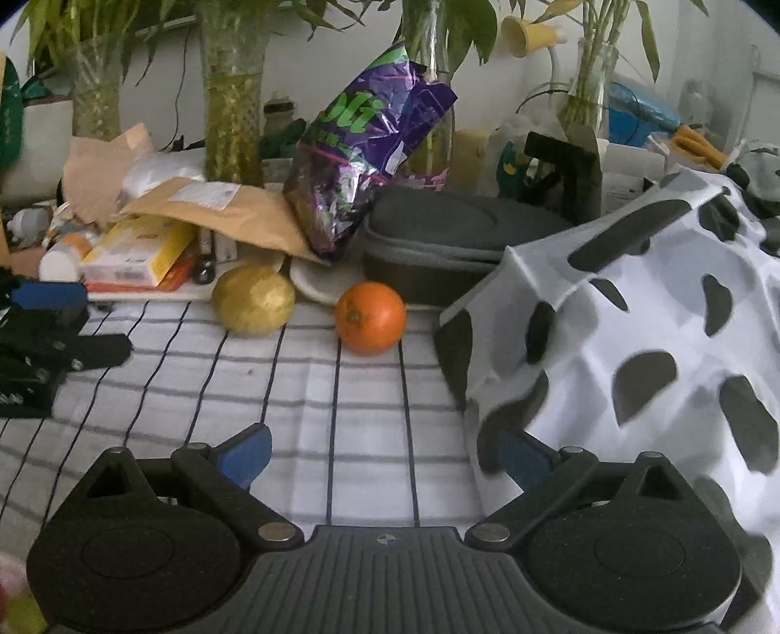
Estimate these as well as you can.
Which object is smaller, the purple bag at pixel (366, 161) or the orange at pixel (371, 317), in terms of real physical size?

The orange.

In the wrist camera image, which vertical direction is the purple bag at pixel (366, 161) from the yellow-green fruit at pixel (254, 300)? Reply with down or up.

Up.

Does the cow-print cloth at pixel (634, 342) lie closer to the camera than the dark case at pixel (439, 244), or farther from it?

Closer.

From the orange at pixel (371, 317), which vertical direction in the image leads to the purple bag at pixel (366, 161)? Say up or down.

Up.

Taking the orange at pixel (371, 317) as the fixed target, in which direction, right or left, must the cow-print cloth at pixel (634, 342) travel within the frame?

Left.

